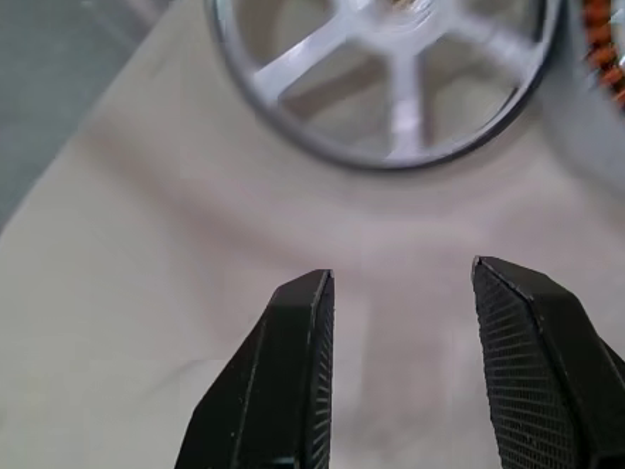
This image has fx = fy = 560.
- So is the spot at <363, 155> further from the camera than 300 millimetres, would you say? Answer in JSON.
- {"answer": false}
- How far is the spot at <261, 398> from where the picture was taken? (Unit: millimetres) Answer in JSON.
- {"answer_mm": 66}
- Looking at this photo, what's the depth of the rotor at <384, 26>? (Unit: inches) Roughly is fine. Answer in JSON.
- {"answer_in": 6}
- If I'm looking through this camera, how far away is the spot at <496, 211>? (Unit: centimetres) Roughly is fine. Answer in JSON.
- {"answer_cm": 16}
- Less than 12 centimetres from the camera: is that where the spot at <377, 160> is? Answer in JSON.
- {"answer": false}
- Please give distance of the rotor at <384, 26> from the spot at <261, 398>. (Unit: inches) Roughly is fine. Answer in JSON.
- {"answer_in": 4}
